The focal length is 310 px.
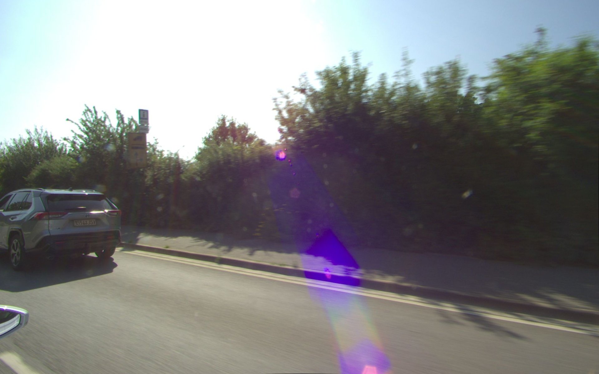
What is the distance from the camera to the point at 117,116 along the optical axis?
13.9 metres

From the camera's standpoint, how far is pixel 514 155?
6.55 metres

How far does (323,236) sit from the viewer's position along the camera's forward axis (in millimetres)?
8662

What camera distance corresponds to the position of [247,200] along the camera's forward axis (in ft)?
33.6

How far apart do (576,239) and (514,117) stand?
2.60 metres

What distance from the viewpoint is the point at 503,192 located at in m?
6.58

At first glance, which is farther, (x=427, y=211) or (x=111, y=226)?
(x=427, y=211)

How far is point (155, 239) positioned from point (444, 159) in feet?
28.5

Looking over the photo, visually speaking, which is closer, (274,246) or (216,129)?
(274,246)

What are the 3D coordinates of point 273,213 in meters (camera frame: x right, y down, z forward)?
(-0.82, 0.64, 9.62)

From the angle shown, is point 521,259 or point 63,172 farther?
point 63,172

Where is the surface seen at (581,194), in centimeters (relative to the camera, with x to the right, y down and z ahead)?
(544, 3, 592)

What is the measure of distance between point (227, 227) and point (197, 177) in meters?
2.27

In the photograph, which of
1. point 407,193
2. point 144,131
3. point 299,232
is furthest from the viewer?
point 144,131

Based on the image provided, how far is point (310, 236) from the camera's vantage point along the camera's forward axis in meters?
8.91

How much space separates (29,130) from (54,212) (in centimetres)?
2153

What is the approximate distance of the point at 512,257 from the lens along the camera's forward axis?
20.4ft

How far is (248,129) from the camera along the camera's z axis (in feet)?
76.4

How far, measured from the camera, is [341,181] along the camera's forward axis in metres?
8.53

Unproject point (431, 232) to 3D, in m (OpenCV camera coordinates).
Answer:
(3.12, 0.90, 7.26)

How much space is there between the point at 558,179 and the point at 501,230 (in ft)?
4.72

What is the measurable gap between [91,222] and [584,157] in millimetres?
9825

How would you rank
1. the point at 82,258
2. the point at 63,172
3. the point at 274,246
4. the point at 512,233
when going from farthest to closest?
the point at 63,172
the point at 274,246
the point at 512,233
the point at 82,258
